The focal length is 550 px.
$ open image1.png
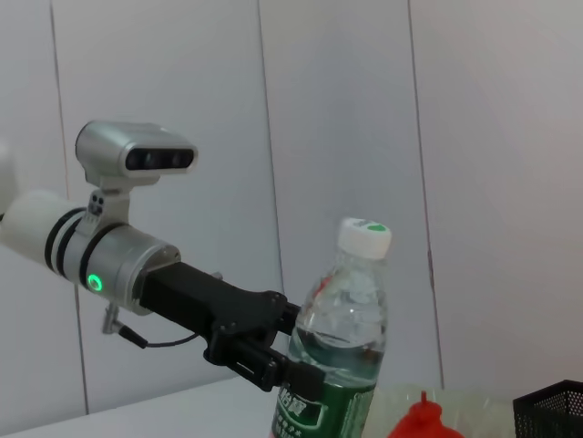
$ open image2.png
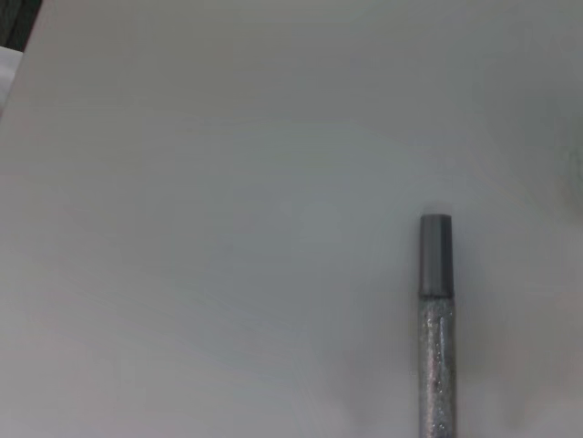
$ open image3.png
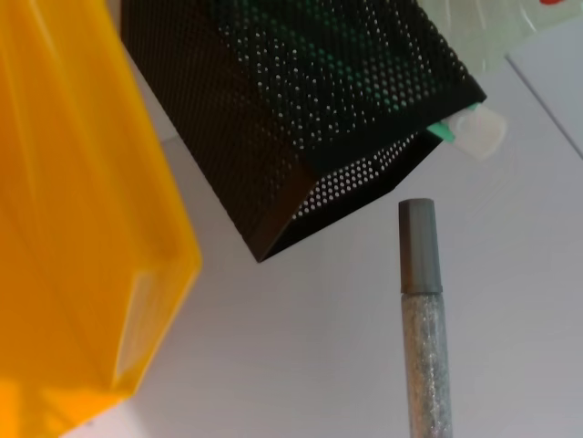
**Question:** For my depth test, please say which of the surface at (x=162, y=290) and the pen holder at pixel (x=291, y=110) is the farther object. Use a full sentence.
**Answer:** Of the two, the surface at (x=162, y=290) and the pen holder at pixel (x=291, y=110), the farther is the pen holder at pixel (x=291, y=110).

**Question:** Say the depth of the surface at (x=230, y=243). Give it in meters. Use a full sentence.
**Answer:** From the viewpoint of this photo, the surface at (x=230, y=243) is 0.315 meters away.

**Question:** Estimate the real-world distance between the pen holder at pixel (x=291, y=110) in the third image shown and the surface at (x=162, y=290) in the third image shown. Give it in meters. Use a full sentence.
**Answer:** The distance from the pen holder at pixel (x=291, y=110) in the third image shown to the surface at (x=162, y=290) in the third image shown is 0.065 meters.

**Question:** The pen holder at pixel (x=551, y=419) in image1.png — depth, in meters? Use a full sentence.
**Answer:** As far as I can tell, the pen holder at pixel (x=551, y=419) in image1.png is 0.394 meters from the camera.

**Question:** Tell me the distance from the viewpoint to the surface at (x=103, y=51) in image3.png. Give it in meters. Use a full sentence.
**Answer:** Seen from the camera, the surface at (x=103, y=51) in image3.png lies at a depth of 0.090 meters.

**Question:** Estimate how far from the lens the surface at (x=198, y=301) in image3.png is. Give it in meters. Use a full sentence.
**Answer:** The camera is separated from the surface at (x=198, y=301) in image3.png by 0.297 meters.

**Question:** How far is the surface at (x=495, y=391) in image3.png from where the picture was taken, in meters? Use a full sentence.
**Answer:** In camera coordinates, the surface at (x=495, y=391) in image3.png has a depth of 0.323 meters.

